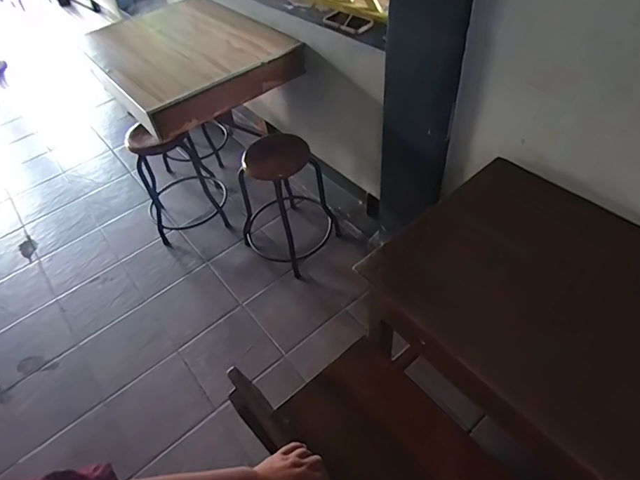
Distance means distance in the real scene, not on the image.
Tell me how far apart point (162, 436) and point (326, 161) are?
1.167 m

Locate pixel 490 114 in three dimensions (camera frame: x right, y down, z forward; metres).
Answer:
(0.397, -0.294, 0.964)

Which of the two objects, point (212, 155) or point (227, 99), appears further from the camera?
point (212, 155)

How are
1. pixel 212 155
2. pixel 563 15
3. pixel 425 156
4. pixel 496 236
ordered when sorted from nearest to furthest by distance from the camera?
pixel 563 15 → pixel 496 236 → pixel 425 156 → pixel 212 155

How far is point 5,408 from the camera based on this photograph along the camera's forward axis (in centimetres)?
147.6

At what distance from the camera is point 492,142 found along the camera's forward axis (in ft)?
3.274

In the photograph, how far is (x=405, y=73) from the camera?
108.8 centimetres

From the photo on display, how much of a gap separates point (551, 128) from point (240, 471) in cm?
86.8

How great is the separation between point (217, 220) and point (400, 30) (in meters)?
1.174

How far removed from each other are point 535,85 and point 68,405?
1.715 m

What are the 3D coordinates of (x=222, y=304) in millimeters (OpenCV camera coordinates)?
(-398, 259, 1659)

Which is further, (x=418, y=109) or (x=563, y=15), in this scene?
(x=418, y=109)

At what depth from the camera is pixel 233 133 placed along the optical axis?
2.322 meters

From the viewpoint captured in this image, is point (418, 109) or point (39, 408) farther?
point (39, 408)

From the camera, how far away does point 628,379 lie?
112.4 cm

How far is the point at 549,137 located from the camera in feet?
2.910

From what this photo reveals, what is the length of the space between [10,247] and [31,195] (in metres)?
0.355

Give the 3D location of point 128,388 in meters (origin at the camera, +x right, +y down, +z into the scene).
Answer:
(-0.692, 0.535, 1.474)

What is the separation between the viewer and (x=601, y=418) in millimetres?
1147

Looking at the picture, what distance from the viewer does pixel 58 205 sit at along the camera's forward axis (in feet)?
7.061

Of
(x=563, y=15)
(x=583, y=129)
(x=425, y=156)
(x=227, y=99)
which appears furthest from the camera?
(x=227, y=99)

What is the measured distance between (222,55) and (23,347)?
4.445 ft

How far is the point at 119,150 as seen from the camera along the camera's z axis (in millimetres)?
2390
